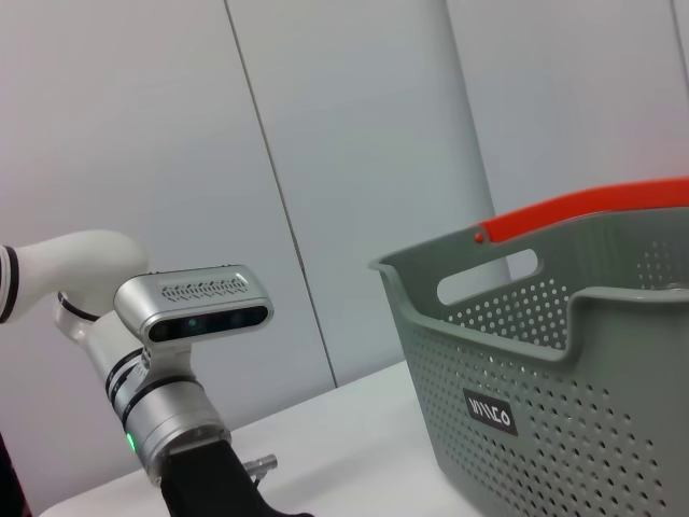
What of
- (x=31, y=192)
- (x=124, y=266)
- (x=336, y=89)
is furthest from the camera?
(x=336, y=89)

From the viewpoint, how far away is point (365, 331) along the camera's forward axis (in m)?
0.91

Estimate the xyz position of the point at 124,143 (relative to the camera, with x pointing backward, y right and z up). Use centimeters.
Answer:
(-77.1, -26.6, 13.8)

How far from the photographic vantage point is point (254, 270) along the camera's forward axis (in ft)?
2.77

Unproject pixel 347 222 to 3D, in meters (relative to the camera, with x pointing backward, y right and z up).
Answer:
(-0.883, -0.005, 0.053)

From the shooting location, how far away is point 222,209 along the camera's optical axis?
32.28 inches

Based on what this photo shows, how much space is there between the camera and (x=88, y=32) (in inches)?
29.36

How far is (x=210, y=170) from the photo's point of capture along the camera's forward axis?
2.658 ft

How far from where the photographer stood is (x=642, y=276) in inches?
23.68

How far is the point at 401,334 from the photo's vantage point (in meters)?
0.54

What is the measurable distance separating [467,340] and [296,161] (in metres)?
0.50

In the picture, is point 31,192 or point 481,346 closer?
point 481,346

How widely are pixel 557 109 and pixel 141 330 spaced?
1.746ft

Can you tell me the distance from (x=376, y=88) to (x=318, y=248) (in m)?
0.23

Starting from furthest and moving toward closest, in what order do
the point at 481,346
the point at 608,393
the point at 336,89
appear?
1. the point at 336,89
2. the point at 481,346
3. the point at 608,393

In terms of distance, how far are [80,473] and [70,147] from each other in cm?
38.1

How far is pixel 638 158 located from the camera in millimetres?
660

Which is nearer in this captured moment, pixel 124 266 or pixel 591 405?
pixel 591 405

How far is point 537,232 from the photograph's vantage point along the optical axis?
0.63m

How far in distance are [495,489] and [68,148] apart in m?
0.59

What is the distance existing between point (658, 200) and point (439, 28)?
17.68 inches

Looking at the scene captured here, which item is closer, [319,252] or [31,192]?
[31,192]

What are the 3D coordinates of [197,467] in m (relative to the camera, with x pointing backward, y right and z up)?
(-0.429, -0.100, -0.135)
